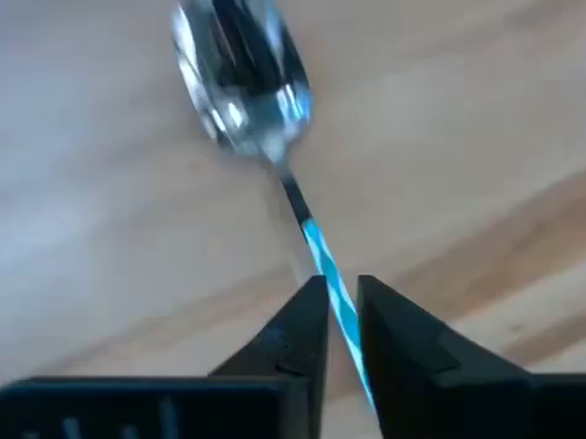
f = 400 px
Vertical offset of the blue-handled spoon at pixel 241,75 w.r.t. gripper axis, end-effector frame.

Up: 0.057 meters

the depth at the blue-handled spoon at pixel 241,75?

0.118 meters

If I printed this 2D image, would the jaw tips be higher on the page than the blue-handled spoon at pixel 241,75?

No

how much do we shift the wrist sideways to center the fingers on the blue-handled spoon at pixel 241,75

Left: 0.030 meters

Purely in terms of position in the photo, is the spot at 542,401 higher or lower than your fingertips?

Lower

